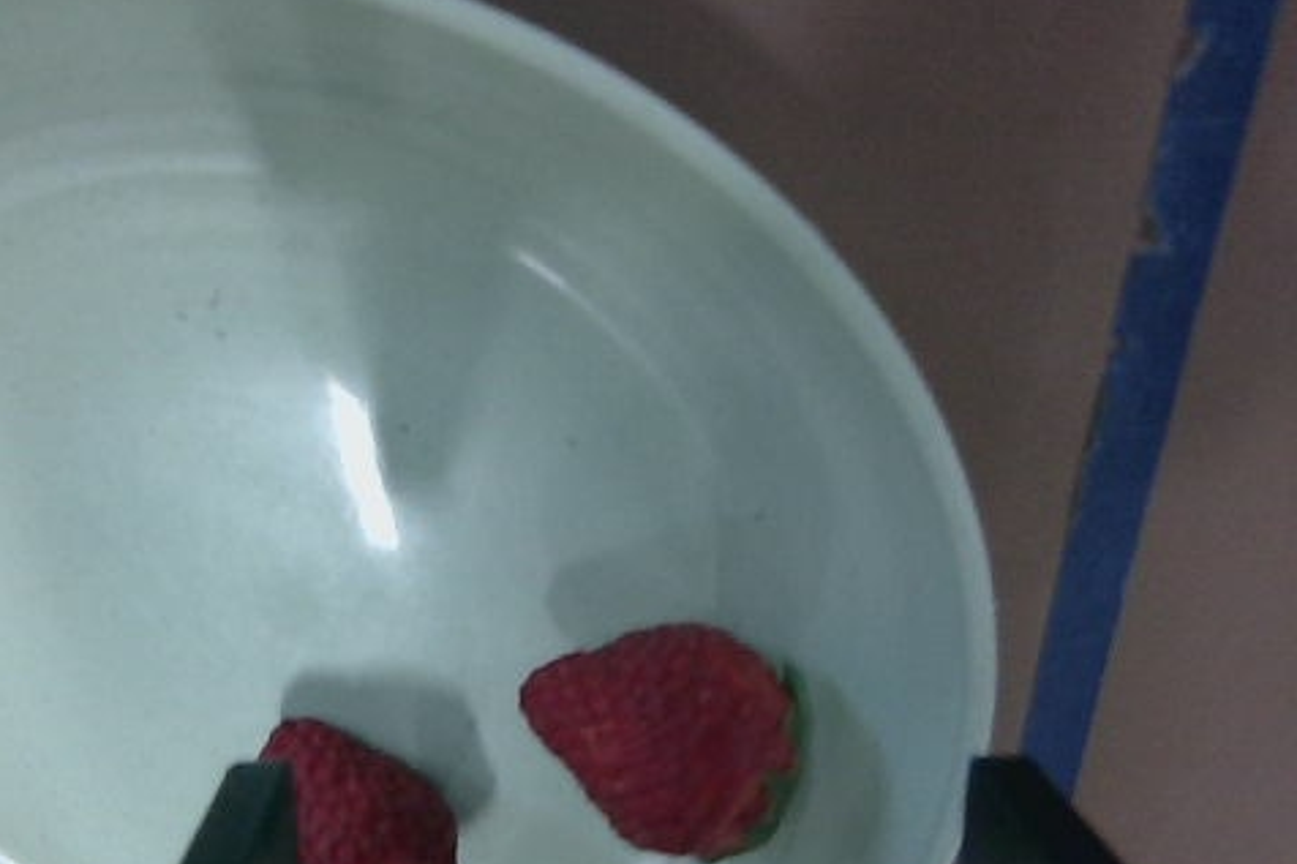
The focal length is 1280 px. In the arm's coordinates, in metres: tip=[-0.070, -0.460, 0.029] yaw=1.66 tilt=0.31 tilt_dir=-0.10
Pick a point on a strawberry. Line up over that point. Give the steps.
Strawberry: pixel (668, 723)
Going straight down, the gripper lands at: (629, 776)
Error right in the image ~ 0.005 m
Error up in the image ~ 0.006 m
Image right, in the arm's axes = (cos(yaw), sin(yaw)) = (cos(1.66), sin(1.66)) = (-0.089, 0.996)
Image up, in the arm's axes = (-sin(yaw), cos(yaw)) = (-0.996, -0.089)
Move = error right * image right + error up * image up = 0.005 * (-0.089, 0.996) + 0.006 * (-0.996, -0.089) = (-0.006, 0.004) m
Goal = tip + move = (-0.070, -0.460) + (-0.006, 0.004) = (-0.076, -0.456) m
Length of the move = sqrt((-0.006)**2 + 0.004**2) = 0.007 m
Already lined up (within 0.02 m)? 0.007 < 0.02, so yes
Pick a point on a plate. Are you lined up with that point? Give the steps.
Plate: pixel (192, 336)
Going straight down, the gripper lands at: (629, 776)
Error right in the image ~ -0.054 m
Error up in the image ~ 0.053 m
Image right, in the arm's axes = (cos(yaw), sin(yaw)) = (cos(1.66), sin(1.66)) = (-0.089, 0.996)
Image up, in the arm's axes = (-sin(yaw), cos(yaw)) = (-0.996, -0.089)
Move = error right * image right + error up * image up = -0.054 * (-0.089, 0.996) + 0.053 * (-0.996, -0.089) = (-0.048, -0.059) m
Goal = tip + move = (-0.070, -0.460) + (-0.048, -0.059) = (-0.118, -0.519) m
Length of the move = sqrt((-0.048)**2 + (-0.059)**2) = 0.076 m
Lined up (within 0.02 m)? 0.076 >= 0.02, so no
